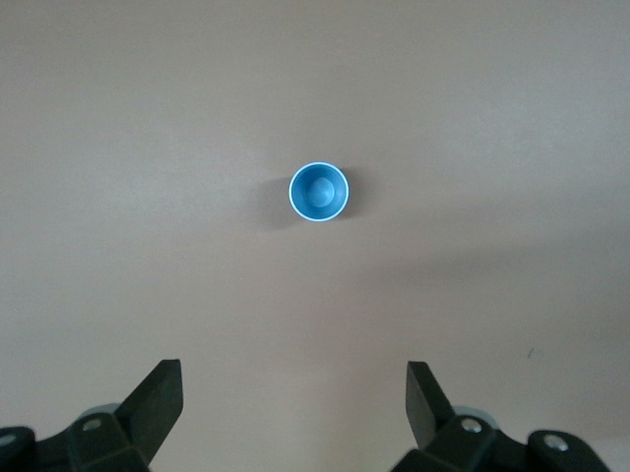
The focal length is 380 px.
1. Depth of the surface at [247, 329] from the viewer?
630 mm
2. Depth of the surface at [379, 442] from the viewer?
654 mm
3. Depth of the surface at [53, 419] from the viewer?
647 mm
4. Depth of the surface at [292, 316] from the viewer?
627 mm
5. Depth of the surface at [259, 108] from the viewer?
588 mm
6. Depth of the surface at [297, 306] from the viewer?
625 mm
